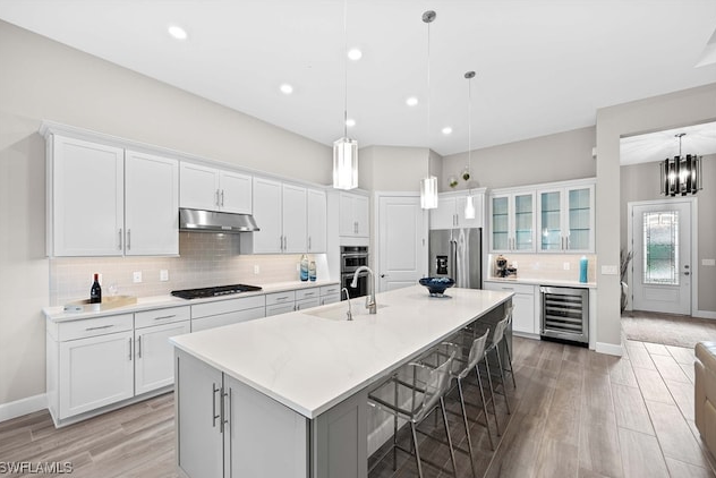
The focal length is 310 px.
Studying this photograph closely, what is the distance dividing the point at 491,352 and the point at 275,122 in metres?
4.08

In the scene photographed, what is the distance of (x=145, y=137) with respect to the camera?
3.28 m

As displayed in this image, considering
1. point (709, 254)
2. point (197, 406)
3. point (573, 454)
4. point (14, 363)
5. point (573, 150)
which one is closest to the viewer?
point (197, 406)

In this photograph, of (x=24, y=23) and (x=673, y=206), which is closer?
(x=24, y=23)

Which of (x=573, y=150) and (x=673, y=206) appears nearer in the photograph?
(x=573, y=150)

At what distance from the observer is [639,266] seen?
6504 mm

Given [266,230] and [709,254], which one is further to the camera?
[709,254]

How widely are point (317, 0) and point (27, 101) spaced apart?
2.58m

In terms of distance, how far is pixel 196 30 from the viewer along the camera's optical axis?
2603 mm

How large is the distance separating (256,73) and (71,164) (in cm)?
185

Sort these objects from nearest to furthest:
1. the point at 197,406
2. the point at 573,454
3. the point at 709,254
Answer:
1. the point at 197,406
2. the point at 573,454
3. the point at 709,254

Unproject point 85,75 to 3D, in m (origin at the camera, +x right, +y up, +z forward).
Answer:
(-2.55, 1.53, 2.90)

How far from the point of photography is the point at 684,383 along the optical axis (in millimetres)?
3199

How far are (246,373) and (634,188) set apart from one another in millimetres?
8185

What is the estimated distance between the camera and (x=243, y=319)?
11.5ft

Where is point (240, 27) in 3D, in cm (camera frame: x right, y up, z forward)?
(-97, 175, 259)

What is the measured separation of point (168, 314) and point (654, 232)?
849 cm

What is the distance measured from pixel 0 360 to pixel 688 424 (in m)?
5.48

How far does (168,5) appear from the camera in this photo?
235 cm

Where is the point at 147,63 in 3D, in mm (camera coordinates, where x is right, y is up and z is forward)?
(-2074, 1726, 3069)

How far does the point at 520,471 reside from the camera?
194cm

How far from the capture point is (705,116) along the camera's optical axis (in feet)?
11.7

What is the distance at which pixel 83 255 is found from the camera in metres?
2.60
